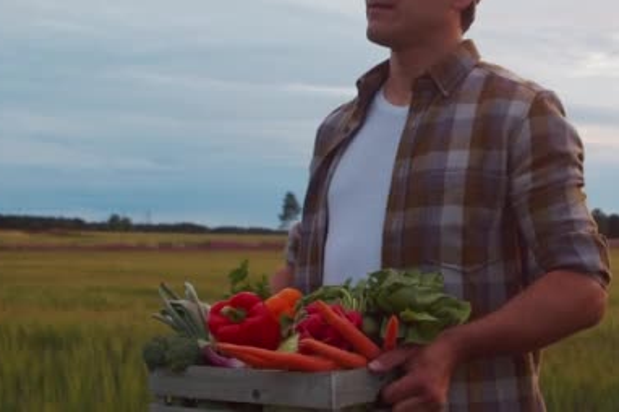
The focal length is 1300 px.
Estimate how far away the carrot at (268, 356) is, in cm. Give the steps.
Edges: (215, 350), (339, 368)
Actual size ≈ 23.4 cm
Size in pixels = √((339 - 215)² + (368 - 350)²) = 125 px
Depth = focal length · actual size / size in pixels = 1300 · 23.4 / 125 = 243.4 cm
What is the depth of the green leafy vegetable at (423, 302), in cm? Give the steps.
Edges: (364, 306), (471, 306)
Actual size ≈ 21.1 cm
Size in pixels = 471 - 364 = 107 px
Depth = focal length · actual size / size in pixels = 1300 · 21.1 / 107 = 256.4 cm
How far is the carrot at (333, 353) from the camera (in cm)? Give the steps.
Edges: (298, 343), (366, 365)
Actual size ≈ 13.2 cm
Size in pixels = √((366 - 298)² + (365 - 343)²) = 71 px
Depth = focal length · actual size / size in pixels = 1300 · 13.2 / 71 = 241.7 cm
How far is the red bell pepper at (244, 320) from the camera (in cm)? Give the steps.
Edges: (207, 323), (280, 323)
Actual size ≈ 14.8 cm
Size in pixels = 280 - 207 = 73 px
Depth = focal length · actual size / size in pixels = 1300 · 14.8 / 73 = 263.6 cm
